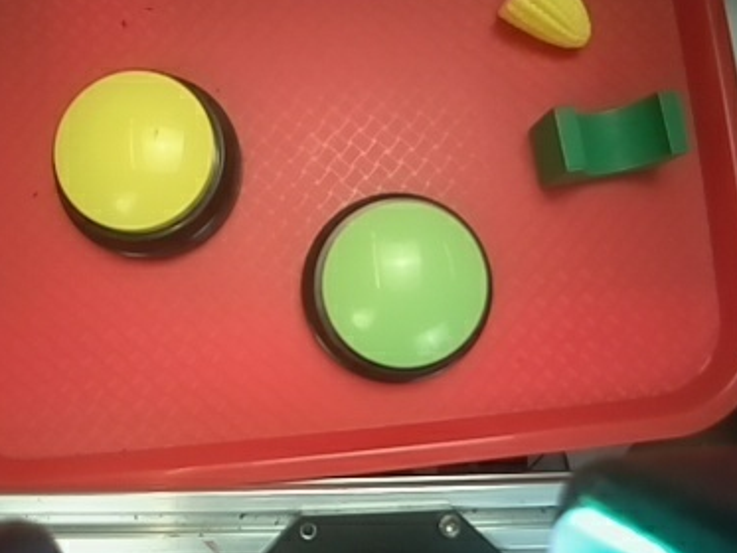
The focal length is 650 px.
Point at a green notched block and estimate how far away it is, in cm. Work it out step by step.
Location: (579, 147)
Edge pixels: (533, 152), (686, 122)
Span in the image = sqrt((686 - 533)**2 + (152 - 122)**2) = 156 px
Actual span ~ 7.0 cm
Depth = focal length * actual span / span in the image = 650 * 7.0 / 156 = 29.2 cm
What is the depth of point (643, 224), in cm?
31.6
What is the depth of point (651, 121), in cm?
29.6
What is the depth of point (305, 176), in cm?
31.4
